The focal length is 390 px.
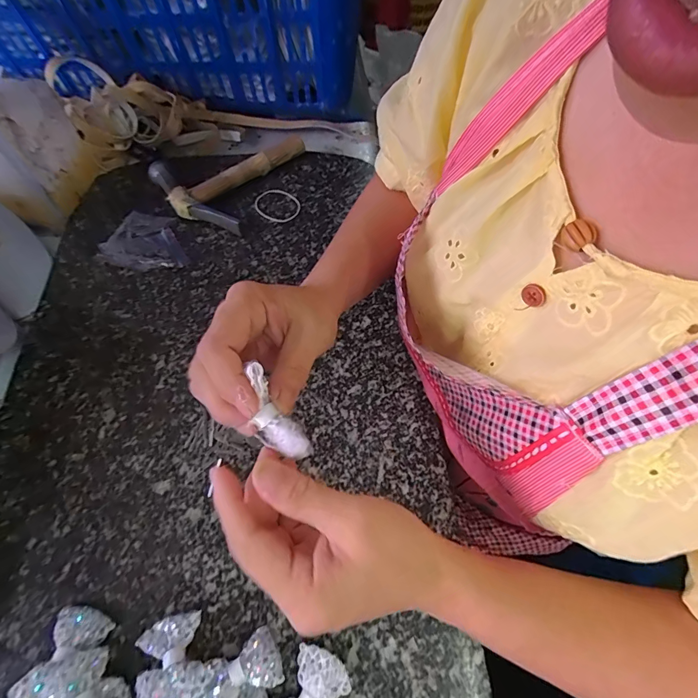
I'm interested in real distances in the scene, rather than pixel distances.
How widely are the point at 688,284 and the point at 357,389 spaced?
0.25 metres

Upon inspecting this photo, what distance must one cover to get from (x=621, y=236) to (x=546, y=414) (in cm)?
8.9

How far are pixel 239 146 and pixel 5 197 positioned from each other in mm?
280

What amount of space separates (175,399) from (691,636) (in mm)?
374

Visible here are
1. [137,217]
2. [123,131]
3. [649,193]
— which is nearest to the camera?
[649,193]

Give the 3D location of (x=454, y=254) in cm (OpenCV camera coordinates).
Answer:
(6.4, -5.7, 23.3)

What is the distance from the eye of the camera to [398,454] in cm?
32.5

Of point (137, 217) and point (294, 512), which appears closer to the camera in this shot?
point (294, 512)

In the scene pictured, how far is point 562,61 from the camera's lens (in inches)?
6.81

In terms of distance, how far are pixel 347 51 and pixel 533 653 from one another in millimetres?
613

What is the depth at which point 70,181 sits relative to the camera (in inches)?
17.70

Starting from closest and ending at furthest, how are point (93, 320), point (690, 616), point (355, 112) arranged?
1. point (690, 616)
2. point (93, 320)
3. point (355, 112)

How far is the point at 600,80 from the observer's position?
0.16 meters

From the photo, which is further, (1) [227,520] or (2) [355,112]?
(2) [355,112]

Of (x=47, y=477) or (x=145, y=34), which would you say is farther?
(x=145, y=34)

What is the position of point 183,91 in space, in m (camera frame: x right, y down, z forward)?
(-0.228, -0.354, 0.529)

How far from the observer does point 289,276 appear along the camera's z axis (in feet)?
1.35

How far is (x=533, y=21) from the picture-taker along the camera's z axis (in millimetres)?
178

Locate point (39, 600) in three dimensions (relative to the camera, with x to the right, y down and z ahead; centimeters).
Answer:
(-21.9, 17.8, 27.3)

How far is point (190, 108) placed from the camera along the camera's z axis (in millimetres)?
501

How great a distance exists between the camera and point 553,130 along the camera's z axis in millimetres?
178

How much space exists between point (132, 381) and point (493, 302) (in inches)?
12.45

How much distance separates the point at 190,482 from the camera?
313 mm
